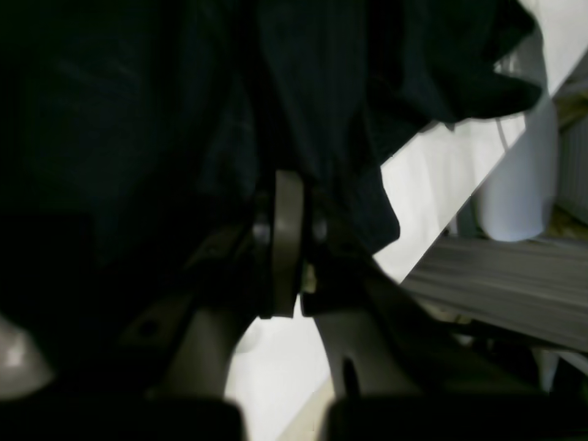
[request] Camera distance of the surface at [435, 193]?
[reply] 31.8 cm
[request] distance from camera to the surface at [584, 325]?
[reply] 23.0 cm
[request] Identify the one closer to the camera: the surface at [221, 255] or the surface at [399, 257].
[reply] the surface at [221, 255]
